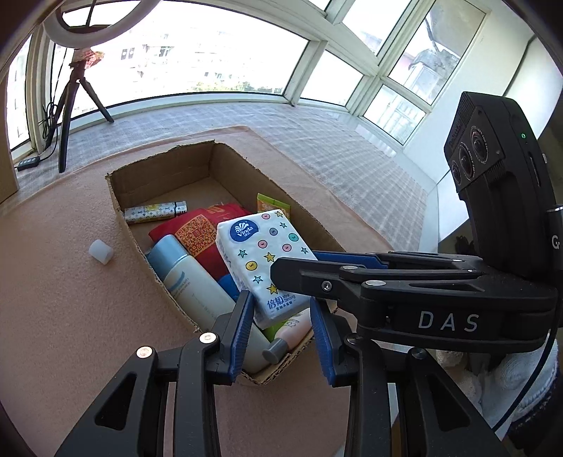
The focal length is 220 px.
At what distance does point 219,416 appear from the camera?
14.2 centimetres

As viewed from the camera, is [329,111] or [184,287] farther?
[329,111]

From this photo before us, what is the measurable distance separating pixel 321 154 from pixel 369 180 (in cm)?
15.9

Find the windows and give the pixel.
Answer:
[197, 59]

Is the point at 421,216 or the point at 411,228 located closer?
the point at 411,228

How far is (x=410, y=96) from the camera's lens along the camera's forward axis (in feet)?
3.40

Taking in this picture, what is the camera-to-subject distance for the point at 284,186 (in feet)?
1.26

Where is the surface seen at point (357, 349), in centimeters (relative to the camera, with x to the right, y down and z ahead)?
(2.8, 4.1, 7.0)

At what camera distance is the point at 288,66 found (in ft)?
2.18

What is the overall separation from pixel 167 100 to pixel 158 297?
1.763 feet

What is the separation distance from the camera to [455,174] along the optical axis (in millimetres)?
110

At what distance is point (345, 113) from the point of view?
1.22 meters

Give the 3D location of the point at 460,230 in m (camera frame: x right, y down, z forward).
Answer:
(0.561, -0.030, 0.518)

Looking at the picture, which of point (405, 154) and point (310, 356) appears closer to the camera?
point (310, 356)

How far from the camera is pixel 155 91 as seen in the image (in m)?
0.40

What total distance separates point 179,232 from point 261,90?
75.6 centimetres

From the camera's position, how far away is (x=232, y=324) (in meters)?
0.09

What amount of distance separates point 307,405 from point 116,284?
236 millimetres
